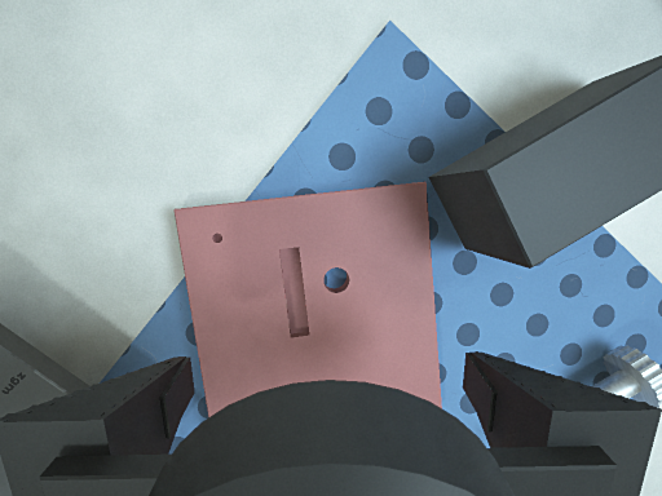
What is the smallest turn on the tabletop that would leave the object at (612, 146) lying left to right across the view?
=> 30 degrees.
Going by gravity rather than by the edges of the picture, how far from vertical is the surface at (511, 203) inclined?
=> 89 degrees.
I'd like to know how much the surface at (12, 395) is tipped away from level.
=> 24 degrees.
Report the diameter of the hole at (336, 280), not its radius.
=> 1 cm.
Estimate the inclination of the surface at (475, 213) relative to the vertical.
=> 0 degrees.
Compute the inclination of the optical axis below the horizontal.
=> 80 degrees.
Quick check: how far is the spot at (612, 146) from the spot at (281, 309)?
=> 14 cm.
